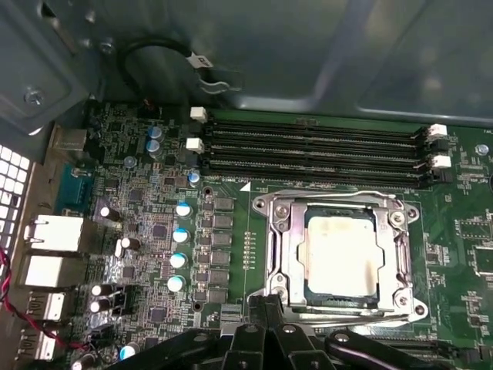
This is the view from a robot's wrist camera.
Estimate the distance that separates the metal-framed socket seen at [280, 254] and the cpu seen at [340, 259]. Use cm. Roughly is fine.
3 cm
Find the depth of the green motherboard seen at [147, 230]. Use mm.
181 mm
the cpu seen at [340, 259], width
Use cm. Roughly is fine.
5 cm
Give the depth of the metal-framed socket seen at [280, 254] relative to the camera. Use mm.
175 mm
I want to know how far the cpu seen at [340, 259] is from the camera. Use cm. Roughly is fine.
17 cm
